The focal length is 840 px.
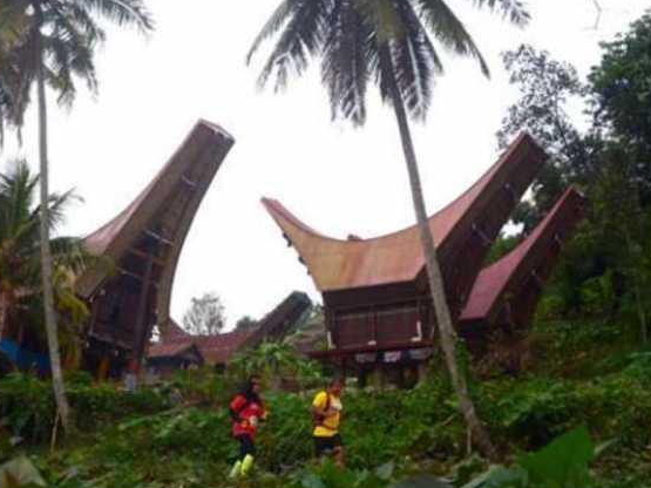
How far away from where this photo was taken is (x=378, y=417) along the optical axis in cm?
1205

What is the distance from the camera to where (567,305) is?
22.3m

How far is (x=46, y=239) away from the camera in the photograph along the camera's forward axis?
16268mm

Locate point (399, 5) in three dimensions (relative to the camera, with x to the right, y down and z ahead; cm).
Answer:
(116, -375, 1316)

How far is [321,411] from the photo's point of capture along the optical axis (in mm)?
9044

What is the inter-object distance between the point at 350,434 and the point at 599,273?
40.8 feet

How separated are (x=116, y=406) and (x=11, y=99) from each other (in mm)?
8177

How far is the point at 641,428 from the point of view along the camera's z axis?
968 cm

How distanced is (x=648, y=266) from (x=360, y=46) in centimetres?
847

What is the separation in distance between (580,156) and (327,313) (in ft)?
35.4

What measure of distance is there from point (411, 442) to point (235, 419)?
272cm

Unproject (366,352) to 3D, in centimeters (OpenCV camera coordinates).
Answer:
(89, 234, 1808)

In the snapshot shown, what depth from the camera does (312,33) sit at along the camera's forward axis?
13.5 meters

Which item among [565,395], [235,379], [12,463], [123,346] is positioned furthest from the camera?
[123,346]

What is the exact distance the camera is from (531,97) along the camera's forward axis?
2641 cm

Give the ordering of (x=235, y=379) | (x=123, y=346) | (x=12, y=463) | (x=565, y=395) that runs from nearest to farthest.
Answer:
(x=12, y=463)
(x=565, y=395)
(x=235, y=379)
(x=123, y=346)

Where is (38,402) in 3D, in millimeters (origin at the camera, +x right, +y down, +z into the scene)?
(-5485, 3034, 16150)

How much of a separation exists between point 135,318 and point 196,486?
69.0 feet

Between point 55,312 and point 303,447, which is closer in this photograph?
point 303,447

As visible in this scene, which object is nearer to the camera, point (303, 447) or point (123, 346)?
point (303, 447)

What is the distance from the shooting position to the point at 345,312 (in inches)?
727

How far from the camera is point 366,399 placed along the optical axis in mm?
12573

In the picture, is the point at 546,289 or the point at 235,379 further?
the point at 546,289
